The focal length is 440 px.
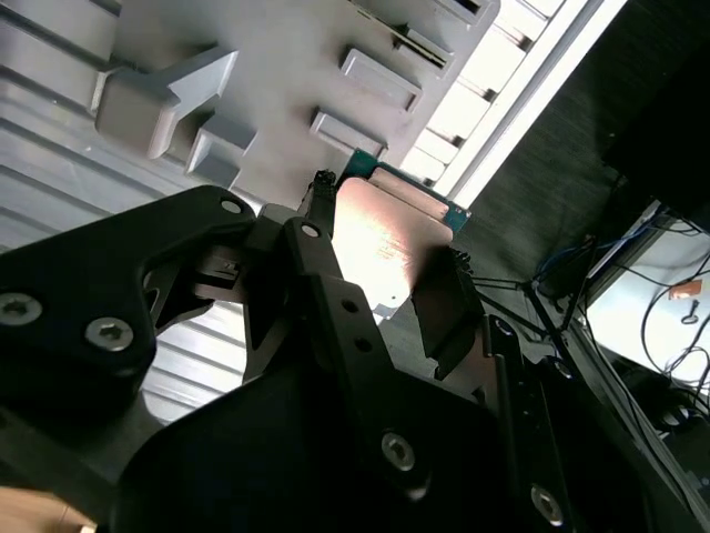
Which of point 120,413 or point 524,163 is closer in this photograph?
point 120,413

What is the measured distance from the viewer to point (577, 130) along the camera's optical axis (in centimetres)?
115.3

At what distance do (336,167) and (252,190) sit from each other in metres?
0.071

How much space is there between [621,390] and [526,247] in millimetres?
474

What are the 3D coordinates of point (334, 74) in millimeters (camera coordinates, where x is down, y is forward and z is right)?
(-132, 307, -13)

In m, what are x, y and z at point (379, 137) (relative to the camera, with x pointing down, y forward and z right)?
(-0.095, 0.329, 0.020)

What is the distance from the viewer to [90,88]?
1.046 ft

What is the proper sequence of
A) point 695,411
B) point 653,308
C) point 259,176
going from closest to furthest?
point 259,176, point 653,308, point 695,411

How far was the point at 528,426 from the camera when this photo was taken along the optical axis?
0.082 m

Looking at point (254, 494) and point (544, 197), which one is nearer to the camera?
point (254, 494)

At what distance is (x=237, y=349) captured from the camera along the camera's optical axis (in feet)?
1.499

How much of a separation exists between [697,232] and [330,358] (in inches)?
56.53

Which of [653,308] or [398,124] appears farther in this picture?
[653,308]

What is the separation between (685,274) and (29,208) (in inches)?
59.25

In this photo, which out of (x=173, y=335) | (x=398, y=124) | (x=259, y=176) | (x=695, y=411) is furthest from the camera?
(x=695, y=411)

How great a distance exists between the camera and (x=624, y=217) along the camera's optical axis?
1.154m

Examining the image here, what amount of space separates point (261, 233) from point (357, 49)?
9.33 inches

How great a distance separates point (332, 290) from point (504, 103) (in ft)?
0.955

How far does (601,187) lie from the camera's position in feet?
4.058

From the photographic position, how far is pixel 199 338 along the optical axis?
1.473ft

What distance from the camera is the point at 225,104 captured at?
0.319 meters

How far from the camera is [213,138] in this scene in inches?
11.52

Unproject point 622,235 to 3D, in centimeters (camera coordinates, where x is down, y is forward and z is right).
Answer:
(-7.0, 108.4, 67.0)
